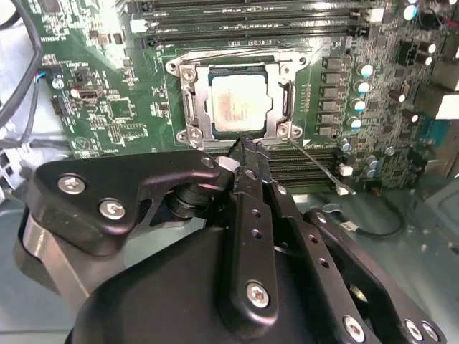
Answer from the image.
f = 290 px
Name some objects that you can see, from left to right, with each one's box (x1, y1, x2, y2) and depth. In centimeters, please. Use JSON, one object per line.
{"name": "black cable", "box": [0, 0, 42, 128], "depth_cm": 17.2}
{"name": "green motherboard", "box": [24, 0, 457, 191], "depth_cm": 21.0}
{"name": "metal CPU socket bracket", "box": [166, 49, 311, 148], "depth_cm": 20.1}
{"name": "black cable", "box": [356, 189, 407, 239], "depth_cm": 21.6}

